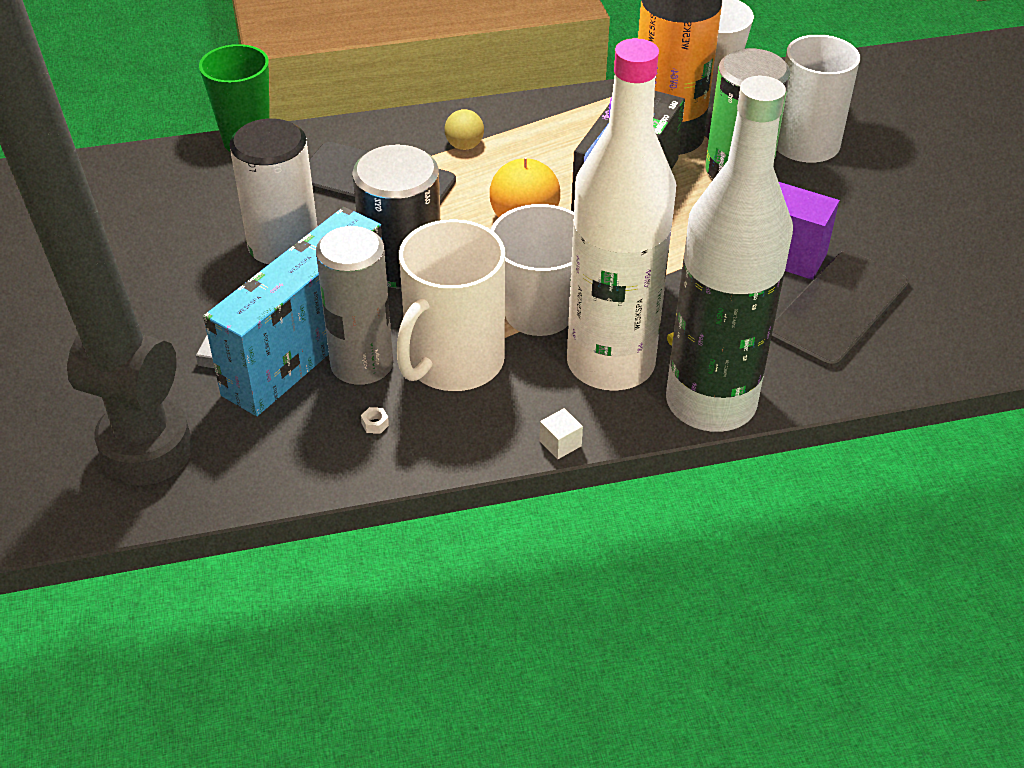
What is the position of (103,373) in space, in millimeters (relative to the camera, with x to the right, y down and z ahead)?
(-296, -8, 960)

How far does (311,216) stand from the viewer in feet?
3.930

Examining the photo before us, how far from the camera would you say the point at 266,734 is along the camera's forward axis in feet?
6.279

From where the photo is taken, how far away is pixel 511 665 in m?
1.997

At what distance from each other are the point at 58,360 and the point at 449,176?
0.409 metres

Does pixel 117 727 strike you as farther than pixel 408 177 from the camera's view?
Yes

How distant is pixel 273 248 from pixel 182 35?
223.0 cm

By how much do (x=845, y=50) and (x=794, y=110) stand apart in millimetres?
78

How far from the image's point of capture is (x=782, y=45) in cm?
320.6

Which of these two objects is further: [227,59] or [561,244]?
[227,59]

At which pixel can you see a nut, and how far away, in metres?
(372, 415), 1.081 metres

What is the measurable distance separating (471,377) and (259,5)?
5.452 feet

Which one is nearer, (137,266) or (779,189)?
(779,189)

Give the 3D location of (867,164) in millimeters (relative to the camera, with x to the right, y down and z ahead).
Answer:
(357, -220, 1330)

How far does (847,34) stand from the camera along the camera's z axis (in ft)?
10.640

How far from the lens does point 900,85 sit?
1429mm

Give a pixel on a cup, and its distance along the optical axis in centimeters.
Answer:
(537, 247), 116.5 centimeters

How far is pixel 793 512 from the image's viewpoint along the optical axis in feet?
7.232

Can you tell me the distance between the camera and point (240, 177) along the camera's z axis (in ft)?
3.776
